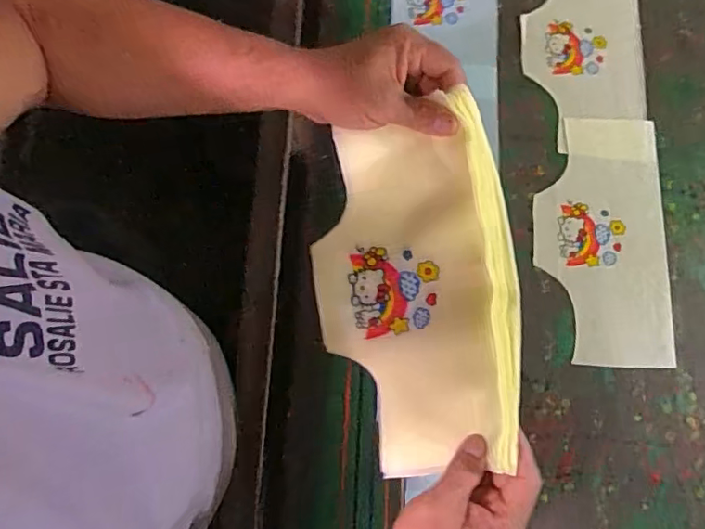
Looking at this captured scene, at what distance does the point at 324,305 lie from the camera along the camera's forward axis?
48.4 centimetres

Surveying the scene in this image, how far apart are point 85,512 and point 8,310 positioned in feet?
0.415

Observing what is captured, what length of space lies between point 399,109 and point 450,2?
37.2 centimetres

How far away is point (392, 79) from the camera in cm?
41.5

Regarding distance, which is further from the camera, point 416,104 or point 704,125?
point 704,125

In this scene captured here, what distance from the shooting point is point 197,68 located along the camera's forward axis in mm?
426

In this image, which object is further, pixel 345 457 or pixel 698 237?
pixel 698 237

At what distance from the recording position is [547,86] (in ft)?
2.241

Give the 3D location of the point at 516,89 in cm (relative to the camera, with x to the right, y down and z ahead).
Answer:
(20.7, -22.1, 67.9)

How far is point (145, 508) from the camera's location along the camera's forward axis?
375mm

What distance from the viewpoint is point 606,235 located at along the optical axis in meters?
0.635

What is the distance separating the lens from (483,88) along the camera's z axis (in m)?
0.674

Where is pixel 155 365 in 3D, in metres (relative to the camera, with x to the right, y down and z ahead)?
(-0.151, 0.077, 0.411)

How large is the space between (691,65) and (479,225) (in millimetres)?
484

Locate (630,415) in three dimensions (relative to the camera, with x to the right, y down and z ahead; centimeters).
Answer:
(30.1, 16.4, 58.3)

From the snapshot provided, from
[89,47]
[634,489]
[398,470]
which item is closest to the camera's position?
[89,47]

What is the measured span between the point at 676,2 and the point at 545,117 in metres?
0.256

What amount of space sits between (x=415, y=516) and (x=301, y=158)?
425 millimetres

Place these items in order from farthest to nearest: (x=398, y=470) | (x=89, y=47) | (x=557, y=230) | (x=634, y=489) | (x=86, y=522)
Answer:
1. (x=557, y=230)
2. (x=634, y=489)
3. (x=398, y=470)
4. (x=89, y=47)
5. (x=86, y=522)

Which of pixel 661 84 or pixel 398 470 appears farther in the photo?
pixel 661 84

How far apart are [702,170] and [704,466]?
34.9 centimetres

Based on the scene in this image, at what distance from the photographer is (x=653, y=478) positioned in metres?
0.568

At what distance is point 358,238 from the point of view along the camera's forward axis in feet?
1.546
